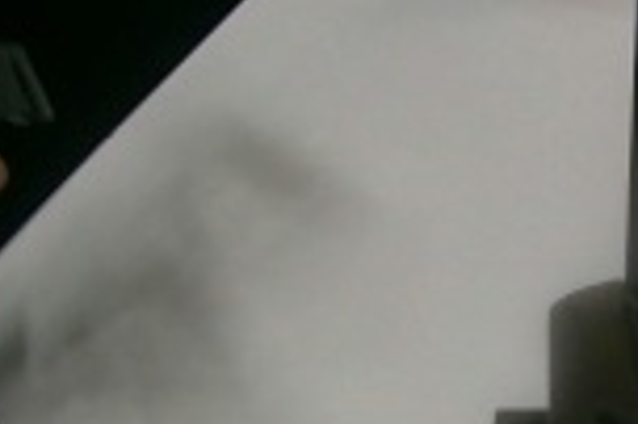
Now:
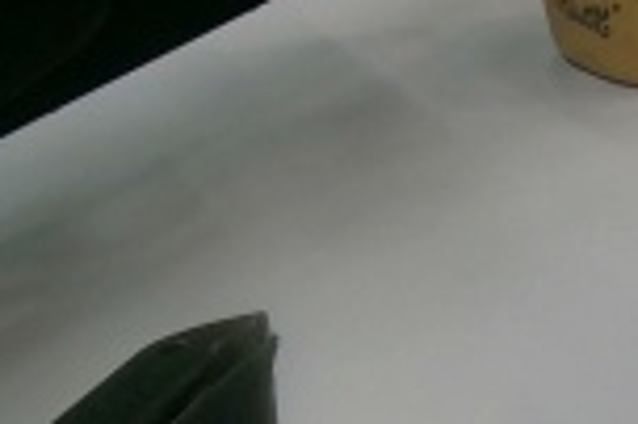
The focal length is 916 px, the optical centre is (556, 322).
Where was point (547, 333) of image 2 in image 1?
[566, 231]
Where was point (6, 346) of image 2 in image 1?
[109, 363]
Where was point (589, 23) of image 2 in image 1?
out of view
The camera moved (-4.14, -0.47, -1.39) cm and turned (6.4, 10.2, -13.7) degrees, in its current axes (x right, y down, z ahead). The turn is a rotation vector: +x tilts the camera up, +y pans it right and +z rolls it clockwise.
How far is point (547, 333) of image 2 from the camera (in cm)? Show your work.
Match in image 1: (566, 231)
Lens distortion: small
With the camera's turn undone = (566, 231) rotated by (-6.4, -10.2, 13.7) degrees = (413, 318)
Parallax in x = 413 − 547 = -134 px
Pixels from centre = 413 − 556 = -143 px
Depth = (focal length × move right − pixels from centre × move ahead) / parallax = (916 × (-4.14) − (-143) × (-1.39)) / (-134) = (-3792.24 − 198.77) / (-134) = -3991.01 / (-134) = 29.8 cm
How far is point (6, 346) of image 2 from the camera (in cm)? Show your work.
Match in image 1: (109, 363)
Lens distortion: small
With the camera's turn undone = (109, 363) rotated by (-6.4, -10.2, 13.7) degrees = (-126, 335)
Parallax in x = -126 − 6 = -132 px
Pixels from centre = -126 − 556 = -682 px
Depth = (focal length × move right − pixels from centre × move ahead) / parallax = (916 × (-4.14) − (-682) × (-1.39)) / (-132) = (-3792.24 − 947.98) / (-132) = -4740.22 / (-132) = 35.9 cm
